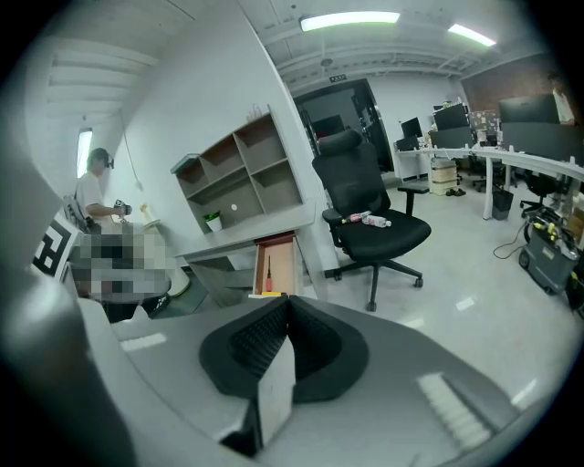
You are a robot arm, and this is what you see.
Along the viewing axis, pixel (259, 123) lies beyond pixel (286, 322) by 64 centimeters.
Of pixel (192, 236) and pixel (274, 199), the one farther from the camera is pixel (192, 236).
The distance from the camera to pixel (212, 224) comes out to 104 centimeters.
